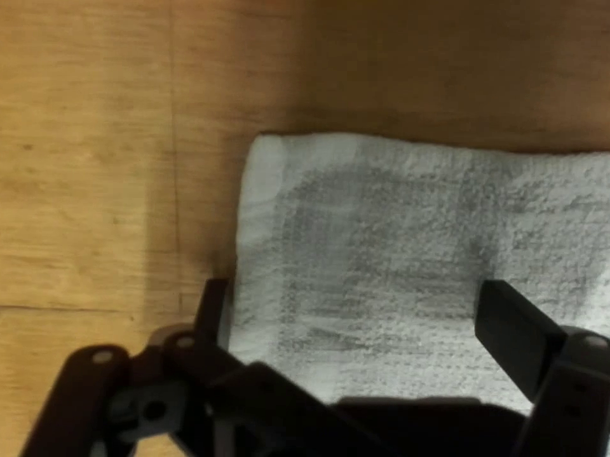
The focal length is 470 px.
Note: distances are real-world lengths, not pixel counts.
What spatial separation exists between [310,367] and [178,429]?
0.071m

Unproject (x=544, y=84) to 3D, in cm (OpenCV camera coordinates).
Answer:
(7.1, -4.3, 14.6)

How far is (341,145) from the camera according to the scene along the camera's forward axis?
14.7 cm

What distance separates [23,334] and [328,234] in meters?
0.120

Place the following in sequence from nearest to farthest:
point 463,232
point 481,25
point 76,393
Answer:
point 76,393, point 481,25, point 463,232

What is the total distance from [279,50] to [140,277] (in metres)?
0.089

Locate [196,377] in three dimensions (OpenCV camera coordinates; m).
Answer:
(-0.024, 0.033, 0.099)

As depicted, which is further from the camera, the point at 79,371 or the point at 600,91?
the point at 600,91

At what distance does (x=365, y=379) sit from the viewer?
0.179 meters

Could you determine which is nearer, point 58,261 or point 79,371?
point 79,371

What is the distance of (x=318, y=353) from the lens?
0.569ft

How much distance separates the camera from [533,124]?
0.150 metres

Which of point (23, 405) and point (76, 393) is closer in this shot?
point (76, 393)

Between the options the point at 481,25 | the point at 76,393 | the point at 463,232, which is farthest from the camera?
the point at 463,232

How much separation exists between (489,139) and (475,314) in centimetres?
6.1

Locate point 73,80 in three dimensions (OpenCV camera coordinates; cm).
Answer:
(-7.1, -4.5, 13.8)

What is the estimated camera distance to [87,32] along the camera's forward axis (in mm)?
133

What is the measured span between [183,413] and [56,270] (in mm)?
80

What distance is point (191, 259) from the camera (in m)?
0.160

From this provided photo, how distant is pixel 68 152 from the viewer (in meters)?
0.145

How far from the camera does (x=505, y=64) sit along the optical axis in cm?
14.3

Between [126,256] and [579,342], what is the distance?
13.6 cm

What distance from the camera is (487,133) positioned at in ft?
0.491
